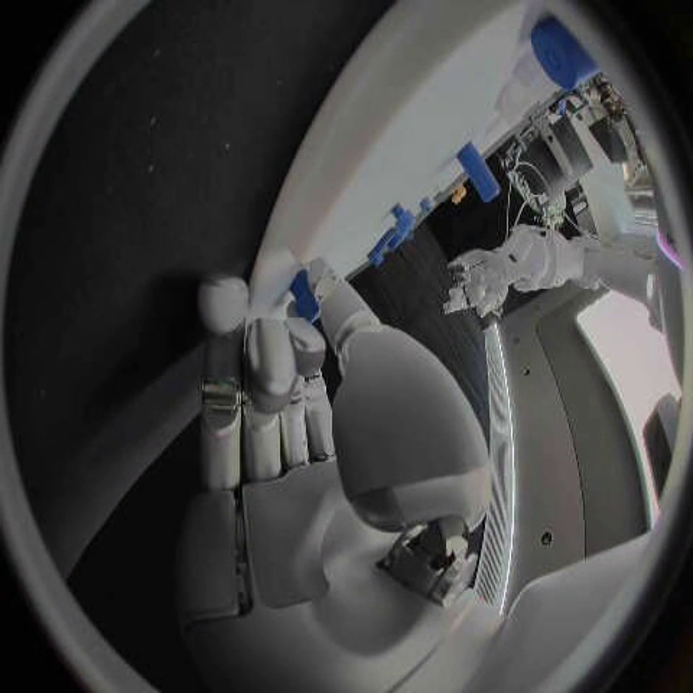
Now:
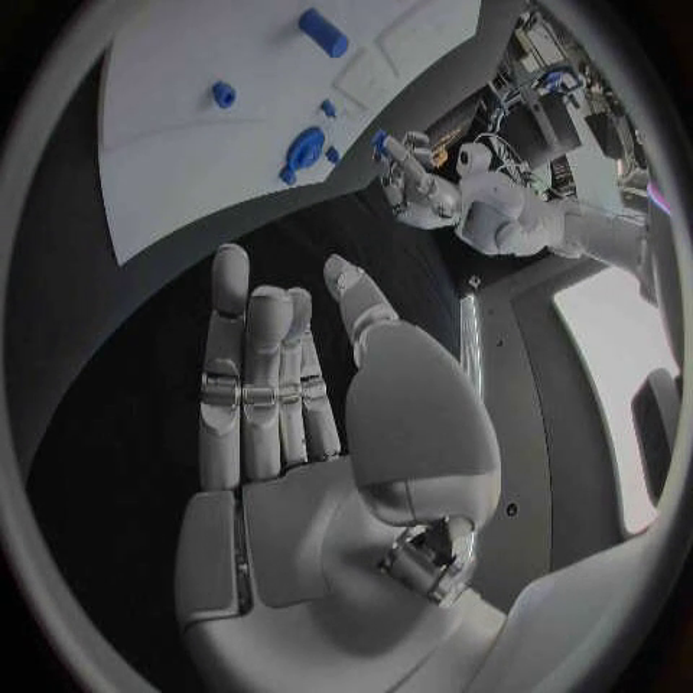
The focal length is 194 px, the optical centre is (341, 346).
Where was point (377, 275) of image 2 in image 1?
[411, 317]
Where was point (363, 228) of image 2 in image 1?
[395, 272]
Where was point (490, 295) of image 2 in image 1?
[514, 322]
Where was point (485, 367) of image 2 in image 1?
[514, 397]
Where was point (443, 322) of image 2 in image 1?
[472, 356]
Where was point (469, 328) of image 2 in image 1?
[495, 357]
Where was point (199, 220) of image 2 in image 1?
hidden
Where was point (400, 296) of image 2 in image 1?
[432, 336]
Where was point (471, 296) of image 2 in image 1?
[494, 325]
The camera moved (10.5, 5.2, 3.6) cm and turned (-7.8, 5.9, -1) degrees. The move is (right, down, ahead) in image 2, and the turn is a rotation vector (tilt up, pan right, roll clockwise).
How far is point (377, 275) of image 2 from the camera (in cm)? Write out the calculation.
Match in image 1: (411, 317)
Lens distortion: too large to triangulate
Depth by eye ≈ 117.8 cm
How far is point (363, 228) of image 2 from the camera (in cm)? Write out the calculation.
Match in image 1: (395, 272)
Lens distortion: too large to triangulate
Depth by eye ≈ 120.3 cm
